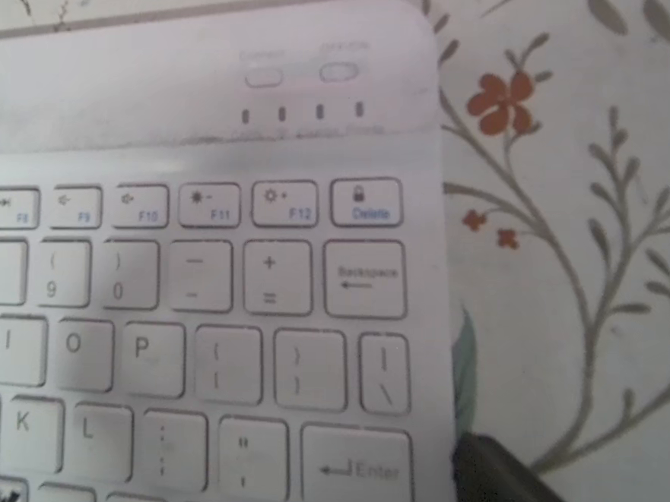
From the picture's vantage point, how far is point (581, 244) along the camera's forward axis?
0.367 feet

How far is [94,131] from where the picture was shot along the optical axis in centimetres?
11.3

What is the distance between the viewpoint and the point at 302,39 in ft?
0.369

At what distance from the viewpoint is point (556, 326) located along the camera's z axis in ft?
0.368

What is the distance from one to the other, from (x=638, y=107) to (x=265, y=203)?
0.244 ft

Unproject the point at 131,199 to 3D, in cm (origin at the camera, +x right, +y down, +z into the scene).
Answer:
(-4.8, -1.1, 11.2)

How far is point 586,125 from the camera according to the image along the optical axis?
112 mm

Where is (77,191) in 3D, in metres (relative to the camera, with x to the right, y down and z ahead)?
(-0.062, -0.013, 0.112)

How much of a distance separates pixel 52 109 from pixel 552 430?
0.415ft

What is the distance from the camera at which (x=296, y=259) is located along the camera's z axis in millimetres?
110

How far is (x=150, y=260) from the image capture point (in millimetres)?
111

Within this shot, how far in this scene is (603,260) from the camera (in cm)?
11.2

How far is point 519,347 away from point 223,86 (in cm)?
7.9

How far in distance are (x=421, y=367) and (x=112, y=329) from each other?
6.6 cm

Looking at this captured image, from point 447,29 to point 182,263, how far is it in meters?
0.075

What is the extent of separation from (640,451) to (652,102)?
2.39 inches

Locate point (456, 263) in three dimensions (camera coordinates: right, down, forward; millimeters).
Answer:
(23, 2, 113)

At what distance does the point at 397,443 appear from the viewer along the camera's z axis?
0.108 m
